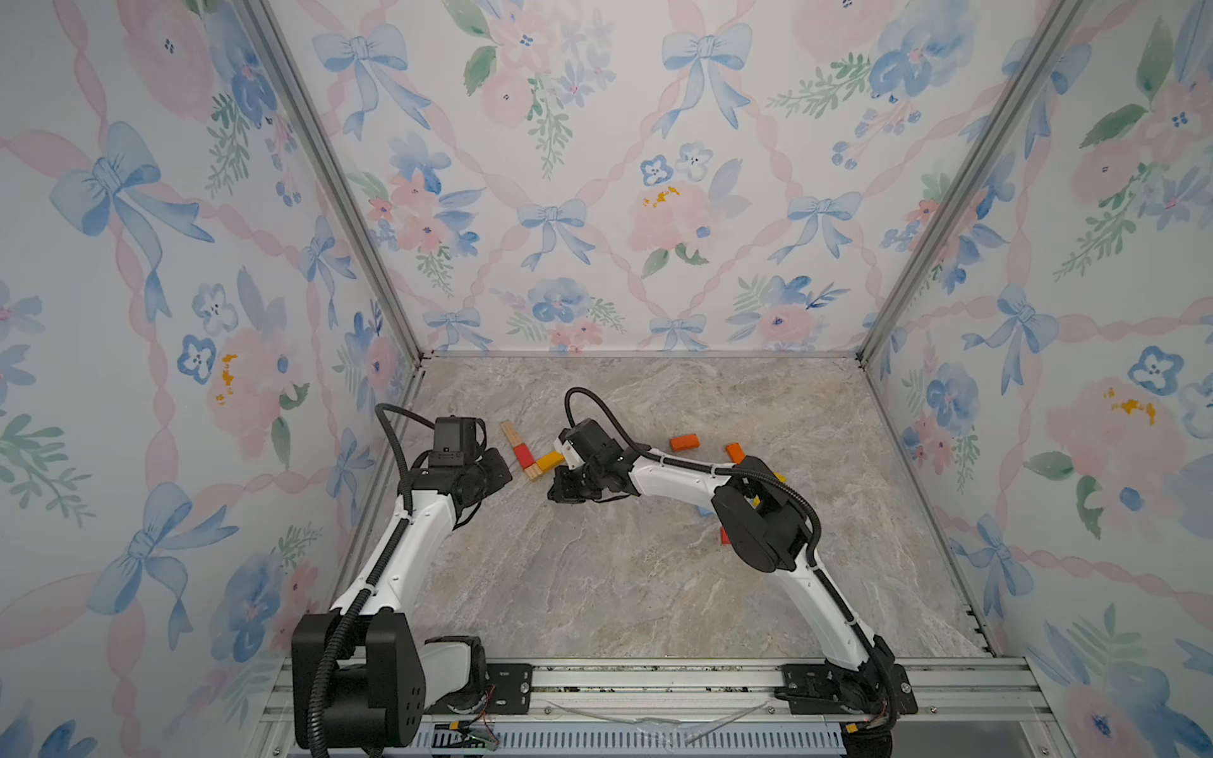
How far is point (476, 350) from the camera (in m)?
1.264
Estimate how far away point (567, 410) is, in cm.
90.8
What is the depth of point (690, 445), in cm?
105.0
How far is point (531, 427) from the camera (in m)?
1.092
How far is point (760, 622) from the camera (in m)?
0.829
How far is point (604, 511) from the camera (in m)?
0.960
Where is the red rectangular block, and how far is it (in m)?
(524, 456), 1.035 m
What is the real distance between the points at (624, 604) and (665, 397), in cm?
49.4
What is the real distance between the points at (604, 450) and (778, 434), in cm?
47.3
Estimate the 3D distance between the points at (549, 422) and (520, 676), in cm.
52.1
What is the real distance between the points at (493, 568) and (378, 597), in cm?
45.9
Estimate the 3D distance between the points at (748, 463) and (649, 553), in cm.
35.6
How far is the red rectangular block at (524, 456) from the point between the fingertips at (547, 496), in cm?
11.7
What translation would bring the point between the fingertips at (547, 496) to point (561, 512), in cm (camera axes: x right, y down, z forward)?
3.1, 3.1, -1.1
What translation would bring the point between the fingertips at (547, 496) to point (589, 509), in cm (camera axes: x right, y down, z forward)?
8.7, 2.6, -0.6
